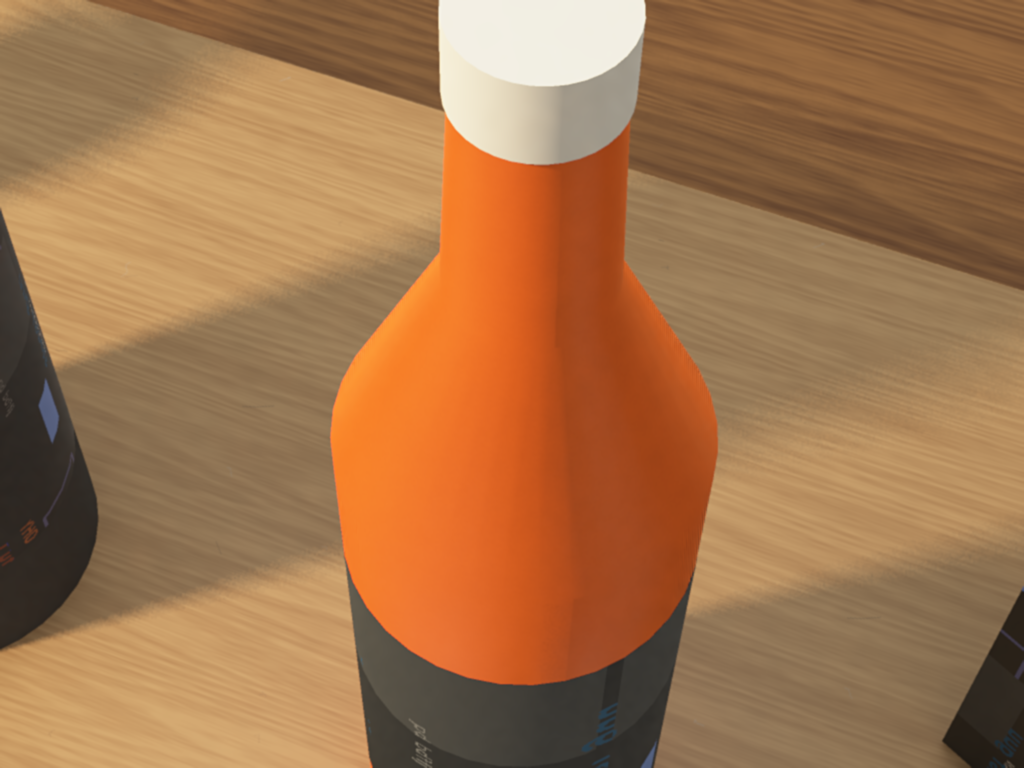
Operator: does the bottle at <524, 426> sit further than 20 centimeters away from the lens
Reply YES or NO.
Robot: YES
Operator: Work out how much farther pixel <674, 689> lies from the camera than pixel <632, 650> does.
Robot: ~15.9 centimeters
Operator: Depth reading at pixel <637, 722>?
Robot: ~42.1 centimeters
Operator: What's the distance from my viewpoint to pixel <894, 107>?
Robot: ~179.3 centimeters
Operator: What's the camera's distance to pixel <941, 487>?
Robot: ~57.9 centimeters
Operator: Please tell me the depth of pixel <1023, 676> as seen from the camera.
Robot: ~47.7 centimeters
